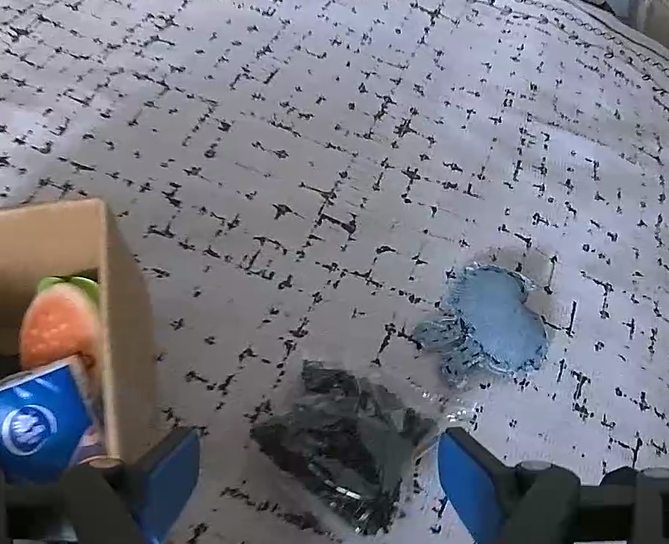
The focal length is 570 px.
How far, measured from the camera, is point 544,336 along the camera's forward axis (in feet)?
0.964

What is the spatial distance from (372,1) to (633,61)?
263mm

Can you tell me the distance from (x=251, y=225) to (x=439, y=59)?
0.739ft

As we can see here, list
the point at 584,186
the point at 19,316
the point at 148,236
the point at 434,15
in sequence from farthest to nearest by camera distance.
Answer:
the point at 434,15 > the point at 584,186 > the point at 148,236 > the point at 19,316

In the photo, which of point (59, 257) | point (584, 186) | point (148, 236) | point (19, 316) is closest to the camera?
point (59, 257)

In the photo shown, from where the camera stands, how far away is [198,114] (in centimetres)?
35.5

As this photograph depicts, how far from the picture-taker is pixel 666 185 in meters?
0.392

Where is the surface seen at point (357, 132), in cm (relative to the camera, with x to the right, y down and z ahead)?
(1.5, -9.3, 36.7)

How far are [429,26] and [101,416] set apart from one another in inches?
15.71

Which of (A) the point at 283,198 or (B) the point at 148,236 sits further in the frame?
(A) the point at 283,198

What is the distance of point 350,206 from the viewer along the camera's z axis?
1.084 feet

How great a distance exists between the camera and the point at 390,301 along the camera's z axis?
11.81 inches

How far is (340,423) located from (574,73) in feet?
1.251

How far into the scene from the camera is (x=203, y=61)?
1.255 feet

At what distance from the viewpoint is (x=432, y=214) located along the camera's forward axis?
0.335m

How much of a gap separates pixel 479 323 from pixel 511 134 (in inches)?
6.67

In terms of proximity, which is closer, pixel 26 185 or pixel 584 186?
pixel 26 185

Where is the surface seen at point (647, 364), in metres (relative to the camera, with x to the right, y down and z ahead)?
(0.194, 0.055, 0.308)

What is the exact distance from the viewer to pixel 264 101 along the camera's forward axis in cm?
36.9

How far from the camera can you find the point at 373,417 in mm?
239

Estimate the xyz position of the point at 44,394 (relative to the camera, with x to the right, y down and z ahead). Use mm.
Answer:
(-116, 48, 201)

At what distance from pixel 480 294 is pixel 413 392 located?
0.066m

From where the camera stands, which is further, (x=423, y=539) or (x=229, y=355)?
(x=229, y=355)
